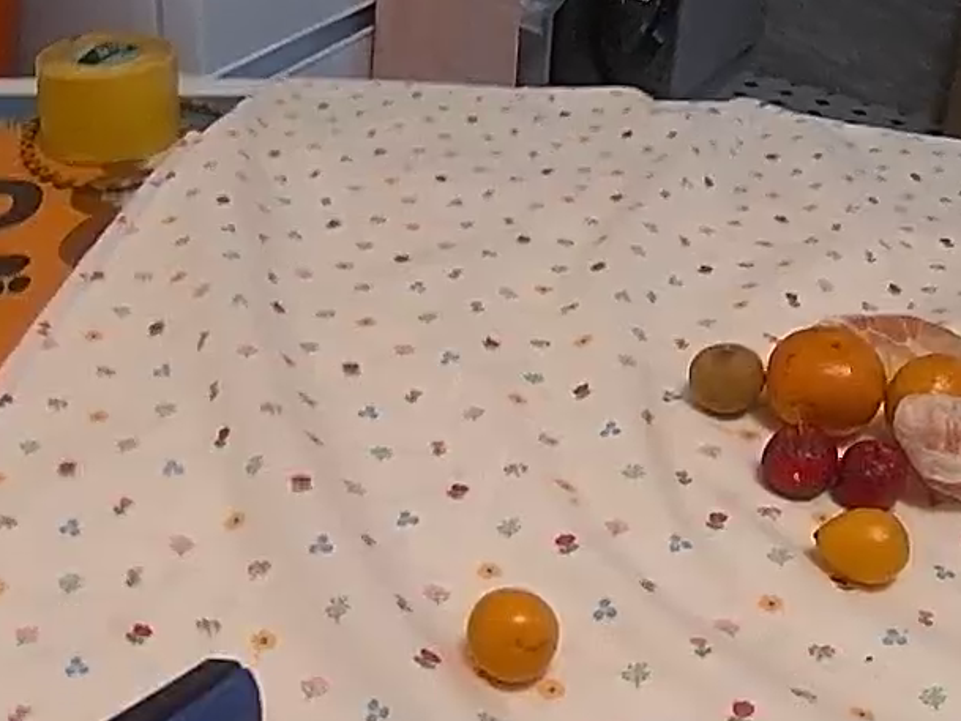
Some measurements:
[request] Drawing a vertical divider line midway between the yellow tape roll and the small round orange fruit located at (826, 373), which side of it is the yellow tape roll on, right or left?
1) left
2) right
[reply] 1
[request] Along the image's horizontal, which way should someone push the yellow tape roll to move it toward the small round orange fruit located at (826, 373), right or left?
1) right
2) left
[reply] 1
